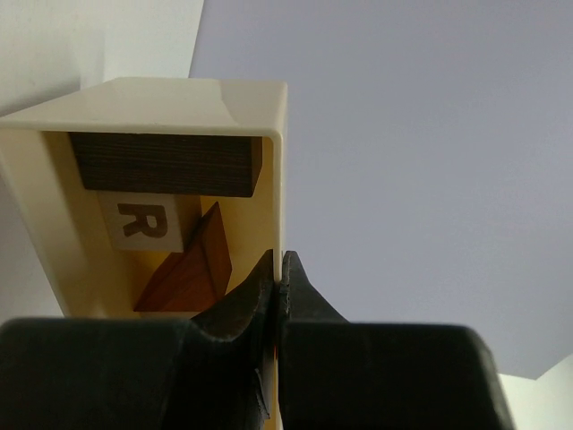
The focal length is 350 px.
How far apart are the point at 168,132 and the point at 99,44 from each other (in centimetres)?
9.1

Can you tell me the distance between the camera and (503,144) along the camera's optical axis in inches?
22.47

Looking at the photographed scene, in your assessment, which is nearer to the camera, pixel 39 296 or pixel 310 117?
pixel 39 296

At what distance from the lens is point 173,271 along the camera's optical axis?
150 millimetres

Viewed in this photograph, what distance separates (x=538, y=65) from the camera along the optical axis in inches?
19.67

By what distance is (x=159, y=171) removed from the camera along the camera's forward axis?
11.5cm

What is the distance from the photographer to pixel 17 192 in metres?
0.09

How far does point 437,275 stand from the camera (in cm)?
75.3

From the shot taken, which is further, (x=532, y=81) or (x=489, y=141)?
(x=489, y=141)

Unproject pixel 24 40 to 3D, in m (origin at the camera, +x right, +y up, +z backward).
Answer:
(-0.074, 0.048, -0.096)

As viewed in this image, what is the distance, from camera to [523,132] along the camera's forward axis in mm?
559

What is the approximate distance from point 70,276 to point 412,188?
578 mm

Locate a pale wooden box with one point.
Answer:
(152, 94)

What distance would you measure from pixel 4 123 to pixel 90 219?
1.80 inches

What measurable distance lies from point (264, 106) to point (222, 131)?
34 millimetres

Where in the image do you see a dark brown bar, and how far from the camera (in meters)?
(161, 164), 0.113 meters

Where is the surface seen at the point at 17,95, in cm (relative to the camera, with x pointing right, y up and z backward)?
(-7.9, 3.4, -10.0)

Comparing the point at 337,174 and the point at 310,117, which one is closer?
the point at 310,117

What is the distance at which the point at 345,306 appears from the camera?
80.1 cm
